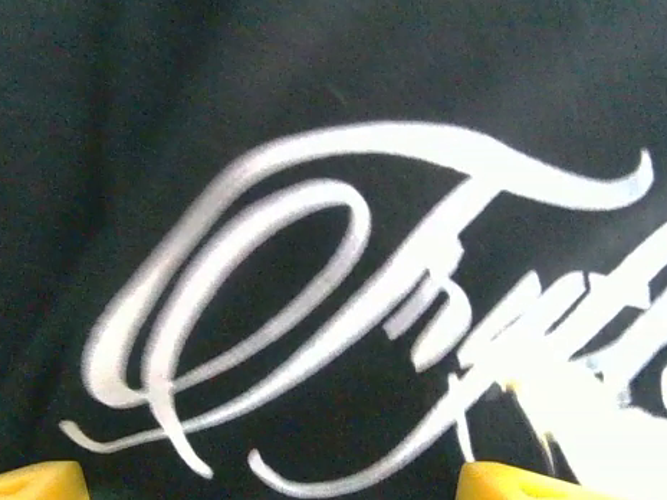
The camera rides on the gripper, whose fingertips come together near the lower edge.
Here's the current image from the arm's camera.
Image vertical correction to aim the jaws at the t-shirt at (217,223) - up
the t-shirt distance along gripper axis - 0.9 centimeters
